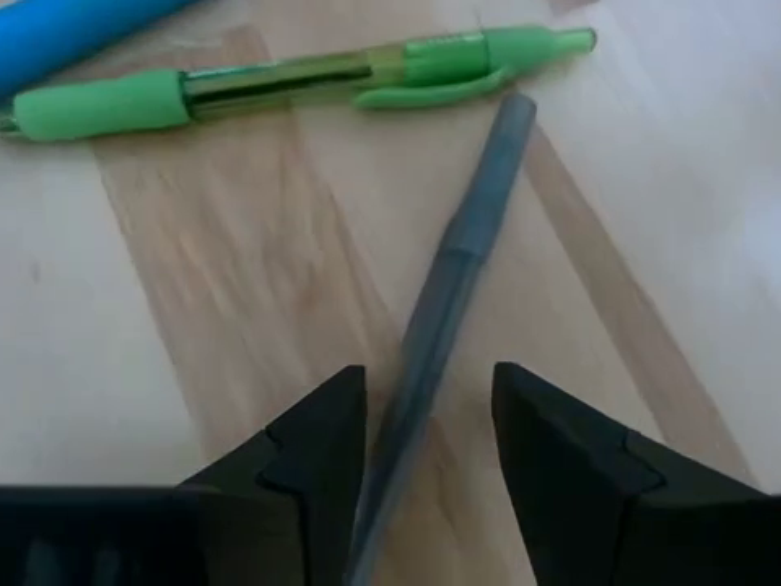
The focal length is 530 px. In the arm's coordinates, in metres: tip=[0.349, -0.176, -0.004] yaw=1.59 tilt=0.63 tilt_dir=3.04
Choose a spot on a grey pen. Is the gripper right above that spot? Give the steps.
Grey pen: pixel (454, 279)
Where the gripper would land: (431, 391)
Offset right in the image ≈ 0.006 m
Offset up in the image ≈ 0.025 m
Image right, in the arm's axes = (cos(yaw), sin(yaw)) = (cos(1.59), sin(1.59)) = (-0.019, 1.000)
Image up, in the arm's axes = (-sin(yaw), cos(yaw)) = (-1.000, -0.019)
Move = offset right * image right + offset up * image up = 0.006 * (-0.019, 1.000) + 0.025 * (-1.000, -0.019) = (-0.025, 0.006) m
Target = tip + move = (0.349, -0.176) + (-0.025, 0.006) = (0.324, -0.170) m
Distance to move = sqrt((-0.025)^2 + 0.006^2) = 0.026 m
Lined up (within 0.02 m)? 0.026 >= 0.02, so no
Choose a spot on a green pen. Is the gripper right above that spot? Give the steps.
Green pen: pixel (282, 90)
Where the gripper would land: (431, 391)
Offset right in the image ≈ -0.034 m
Offset up in the image ≈ 0.068 m
Image right, in the arm's axes = (cos(yaw), sin(yaw)) = (cos(1.59), sin(1.59)) = (-0.019, 1.000)
Image up, in the arm's axes = (-sin(yaw), cos(yaw)) = (-1.000, -0.019)
Move = offset right * image right + offset up * image up = -0.034 * (-0.019, 1.000) + 0.068 * (-1.000, -0.019) = (-0.067, -0.035) m
Target = tip + move = (0.349, -0.176) + (-0.067, -0.035) = (0.282, -0.211) m
Distance to move = sqrt((-0.067)^2 + (-0.035)^2) = 0.076 m
Lined up (within 0.02 m)? 0.076 >= 0.02, so no
